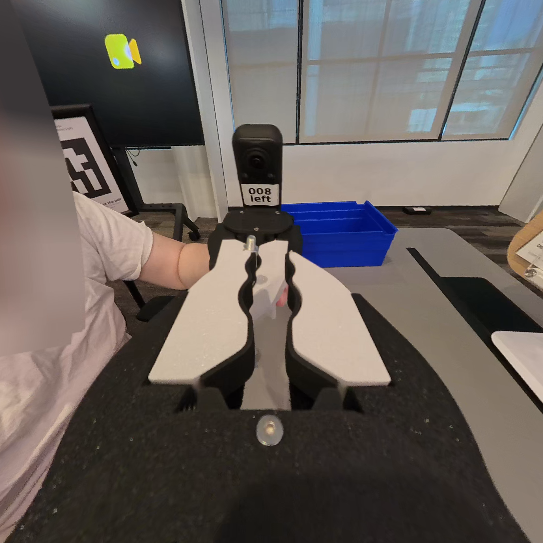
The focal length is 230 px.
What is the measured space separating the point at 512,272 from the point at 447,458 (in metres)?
2.453

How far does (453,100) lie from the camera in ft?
7.645

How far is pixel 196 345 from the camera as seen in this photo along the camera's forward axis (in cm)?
7.1

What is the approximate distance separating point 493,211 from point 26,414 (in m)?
4.056

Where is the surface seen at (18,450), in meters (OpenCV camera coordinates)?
(-0.271, 0.192, 0.243)

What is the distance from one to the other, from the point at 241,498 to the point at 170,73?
5.864 feet

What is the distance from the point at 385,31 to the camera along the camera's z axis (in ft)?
6.867

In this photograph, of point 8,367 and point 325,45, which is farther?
point 325,45

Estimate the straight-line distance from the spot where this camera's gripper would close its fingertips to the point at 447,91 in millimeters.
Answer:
3325

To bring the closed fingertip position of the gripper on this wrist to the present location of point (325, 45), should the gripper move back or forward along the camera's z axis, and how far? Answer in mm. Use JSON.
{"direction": "forward", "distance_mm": 2028}

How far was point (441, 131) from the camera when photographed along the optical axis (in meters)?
2.481

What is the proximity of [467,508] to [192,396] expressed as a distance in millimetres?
60

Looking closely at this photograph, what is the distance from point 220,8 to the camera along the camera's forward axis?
2.035 metres

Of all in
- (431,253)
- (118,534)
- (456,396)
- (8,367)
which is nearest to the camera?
(118,534)

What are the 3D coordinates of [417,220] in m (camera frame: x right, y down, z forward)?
(1.682, -0.589, 2.628)

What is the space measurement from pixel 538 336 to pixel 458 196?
3173mm

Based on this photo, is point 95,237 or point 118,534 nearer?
point 118,534

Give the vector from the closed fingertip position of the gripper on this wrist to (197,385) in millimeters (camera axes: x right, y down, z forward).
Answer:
(-19, 41, -82)

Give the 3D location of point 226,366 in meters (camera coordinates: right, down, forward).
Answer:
(-0.013, 0.028, 0.066)

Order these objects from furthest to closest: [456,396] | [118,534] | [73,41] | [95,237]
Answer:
[73,41] → [95,237] → [456,396] → [118,534]

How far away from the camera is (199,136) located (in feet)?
4.761

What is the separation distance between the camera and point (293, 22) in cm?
209.8

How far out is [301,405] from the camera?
311mm

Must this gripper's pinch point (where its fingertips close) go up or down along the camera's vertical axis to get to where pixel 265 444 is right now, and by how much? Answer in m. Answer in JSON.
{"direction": "down", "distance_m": 0.046}

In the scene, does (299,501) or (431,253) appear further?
(431,253)

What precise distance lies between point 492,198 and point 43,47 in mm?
4200

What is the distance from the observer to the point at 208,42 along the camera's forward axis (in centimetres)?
215.3
